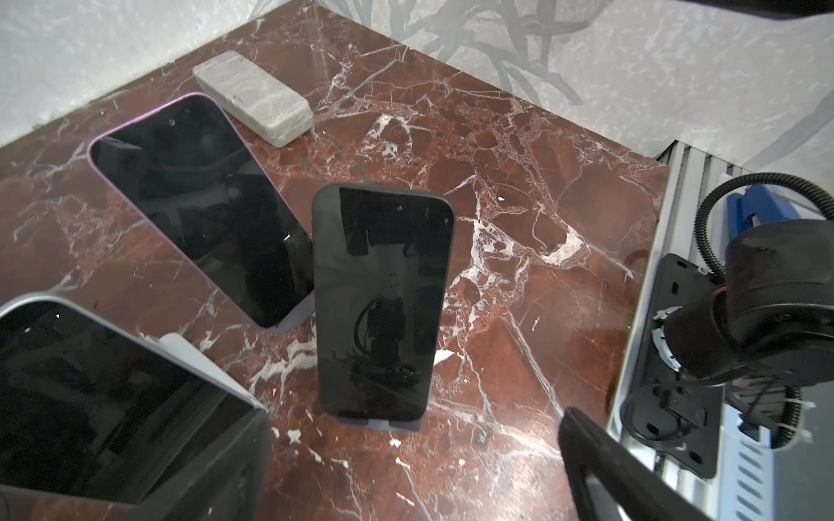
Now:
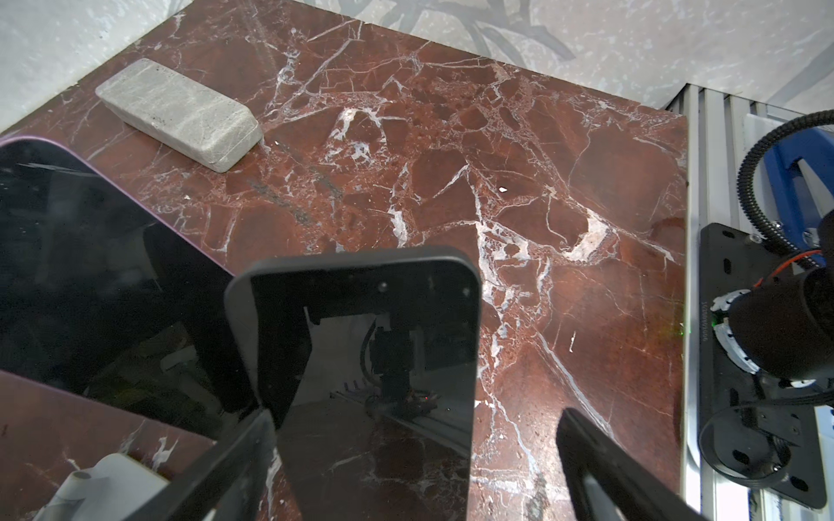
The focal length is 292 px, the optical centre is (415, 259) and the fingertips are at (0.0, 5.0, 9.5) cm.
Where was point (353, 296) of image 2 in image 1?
[383, 211]
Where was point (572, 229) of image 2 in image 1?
[552, 239]
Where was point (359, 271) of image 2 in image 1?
[389, 195]
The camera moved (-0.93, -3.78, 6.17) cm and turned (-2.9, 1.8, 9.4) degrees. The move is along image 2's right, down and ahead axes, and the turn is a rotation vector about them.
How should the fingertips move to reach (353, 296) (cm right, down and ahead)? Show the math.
In image 1: (383, 211)
Lens distortion: small, but non-square pixels can throw off triangulation
Depth by eye ≈ 8.0 cm
Right of the camera = (x − centre x) × depth / focal length = (353 − 415) × 8.0 / 292 = -1.7 cm
Down from the camera = (y − centre y) × depth / focal length = (296 − 259) × 8.0 / 292 = 1.0 cm
Offset = (right, down, depth) − fingertips = (-1.7, 1.0, 8.0) − (0.0, 5.0, 9.5) = (-1.7, -4.0, -1.5) cm
Would closing now pinch that exact spot? no
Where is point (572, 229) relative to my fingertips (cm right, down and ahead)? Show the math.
In image 1: (552, 239)
Lens distortion: small
With the camera's turn undone = (552, 239) rotated by (2.9, -1.8, -9.4) degrees = (536, 203)
Shift in x = 536 − 572 = -36 px
Pixels from centre = 536 − 415 = 121 px
Depth = (focal length × move right − pixels from centre × move ahead) / shift = (292 × (-0.93) − 121 × 6.17) / (-36) = (-271.56 − 746.57) / (-36) = -1018.13 / (-36) = 28.3 cm
Right of the camera ≈ 15.3 cm
Down from the camera ≈ -2.7 cm
Offset = (right, down, depth) − fingertips = (15.3, -2.7, 28.3) − (0.0, 5.0, 9.5) = (15.3, -7.7, 18.8) cm
Would closing now pinch that exact spot? no
